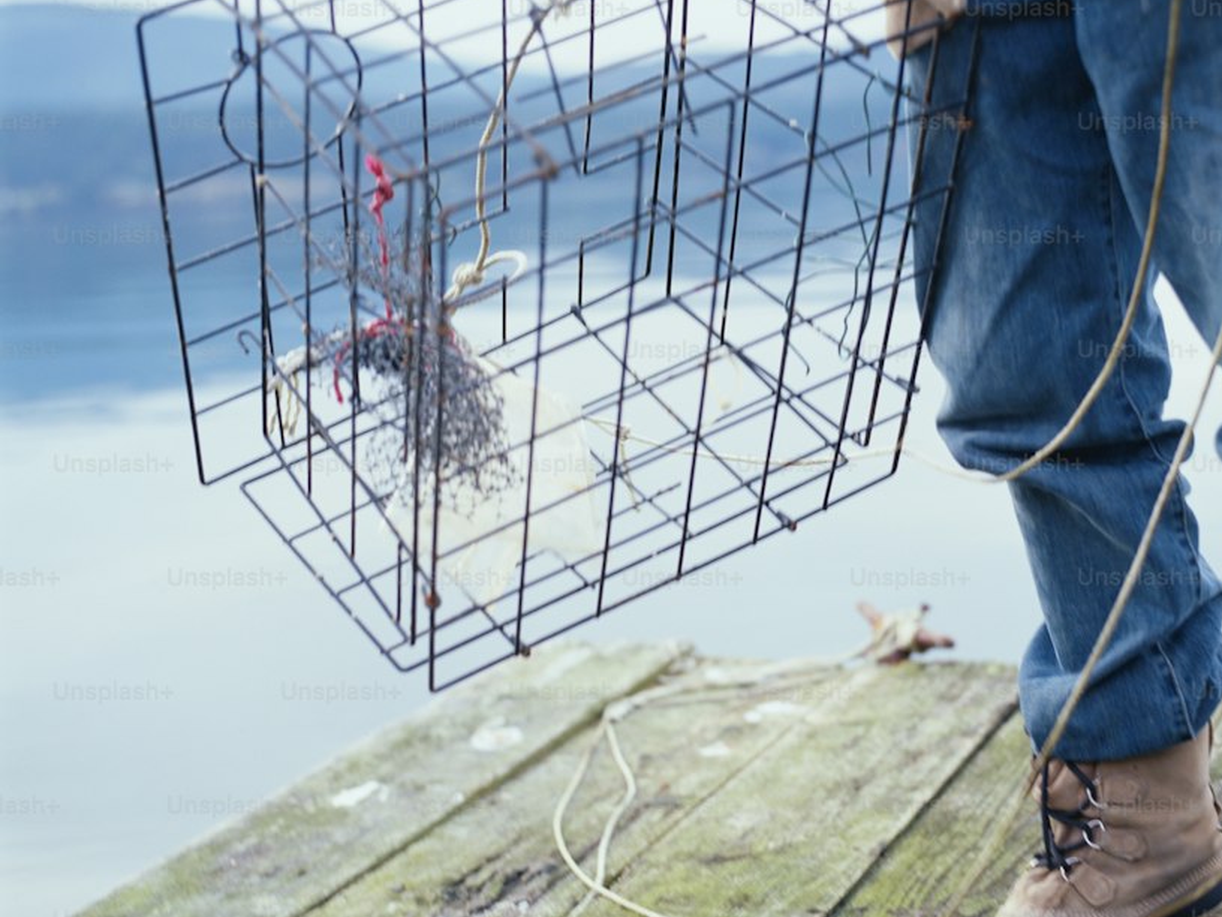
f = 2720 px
<question>So how far is the tan leather boot upper at pixel column 1119, row 844 from the small starfish on dock at pixel column 899, row 634? Use m.</question>
<answer>0.95 m</answer>
<question>How much distance separates the camera from the denim jean leg at pixel column 1053, row 346? Use m.</question>
<answer>2.16 m</answer>
<question>Depth comparison between the winter boot at pixel column 1093, row 898 and the small starfish on dock at pixel column 899, row 634: which is farther?</question>
<answer>The small starfish on dock</answer>
